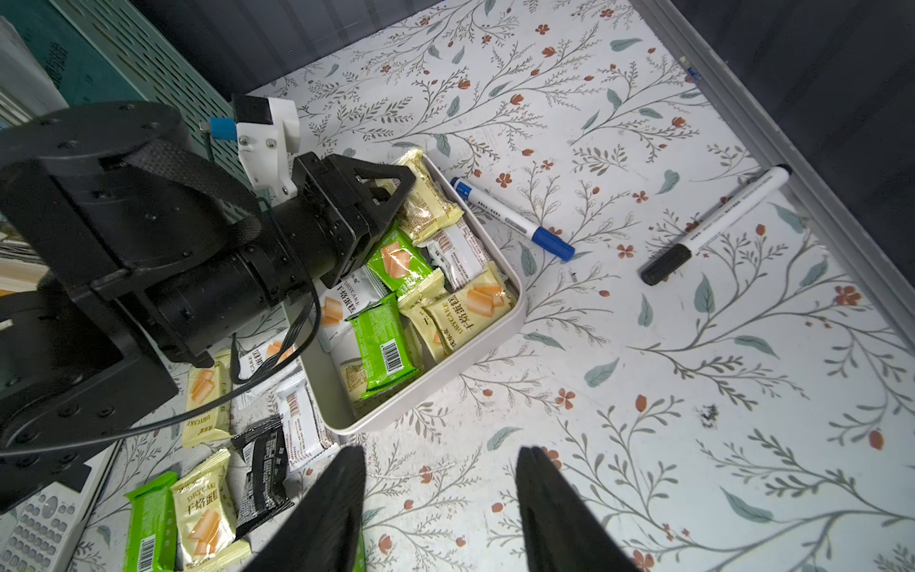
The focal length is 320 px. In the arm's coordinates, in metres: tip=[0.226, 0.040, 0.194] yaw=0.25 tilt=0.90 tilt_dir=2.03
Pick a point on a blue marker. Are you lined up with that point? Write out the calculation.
Blue marker: at (474, 195)
Spot straight below the gripper: (502, 441)
Gap right in the image ≈ -0.014 m
Gap up in the image ≈ 0.215 m
Image right, in the arm's axes = (cos(yaw), sin(yaw)) = (cos(0.25), sin(0.25)) = (0.969, 0.247)
Image up, in the arm's axes = (-sin(yaw), cos(yaw)) = (-0.247, 0.969)
Move = gap right · image right + gap up · image up = -0.014 · (0.969, 0.247) + 0.215 · (-0.247, 0.969) = (-0.067, 0.205) m
Goal = tip + move = (0.226, 0.040) + (-0.067, 0.205) = (0.159, 0.245) m
Length of the move = √((-0.067)² + 0.205²) = 0.216 m
Lined up (within 0.02 m)? 0.216 ≥ 0.02, so no
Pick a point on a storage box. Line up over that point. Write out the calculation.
Storage box: at (331, 398)
Spot straight below the gripper: (502, 441)
Gap right in the image ≈ -0.142 m
Gap up in the image ≈ 0.030 m
Image right, in the arm's axes = (cos(yaw), sin(yaw)) = (cos(0.25), sin(0.25)) = (0.969, 0.247)
Image up, in the arm's axes = (-sin(yaw), cos(yaw)) = (-0.247, 0.969)
Move = gap right · image right + gap up · image up = -0.142 · (0.969, 0.247) + 0.030 · (-0.247, 0.969) = (-0.145, -0.006) m
Goal = tip + move = (0.226, 0.040) + (-0.145, -0.006) = (0.081, 0.034) m
Length of the move = √((-0.145)² + (-0.006)²) = 0.145 m
Lined up before the move (within 0.02 m)? 0.145 ≥ 0.02, so no
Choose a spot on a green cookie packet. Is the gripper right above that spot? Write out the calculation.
Green cookie packet: at (398, 265)
Spot straight below the gripper: (502, 441)
Gap right in the image ≈ -0.087 m
Gap up in the image ≈ 0.141 m
Image right, in the arm's axes = (cos(yaw), sin(yaw)) = (cos(0.25), sin(0.25)) = (0.969, 0.247)
Image up, in the arm's axes = (-sin(yaw), cos(yaw)) = (-0.247, 0.969)
Move = gap right · image right + gap up · image up = -0.087 · (0.969, 0.247) + 0.141 · (-0.247, 0.969) = (-0.119, 0.115) m
Goal = tip + move = (0.226, 0.040) + (-0.119, 0.115) = (0.107, 0.155) m
Length of the move = √((-0.119)² + 0.115²) = 0.165 m
Lined up (within 0.02 m)? 0.165 ≥ 0.02, so no
